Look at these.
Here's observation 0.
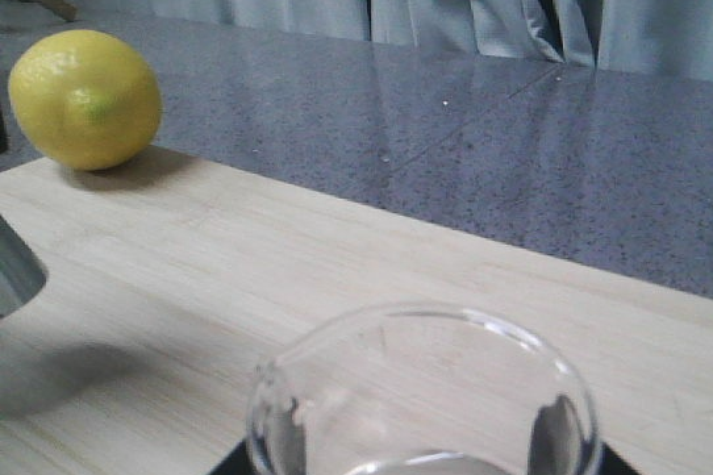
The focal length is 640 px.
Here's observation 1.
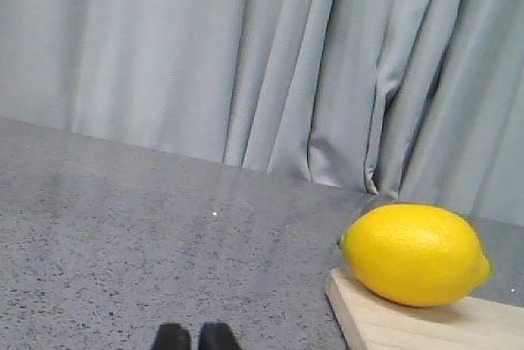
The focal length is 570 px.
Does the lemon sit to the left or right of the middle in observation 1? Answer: Right
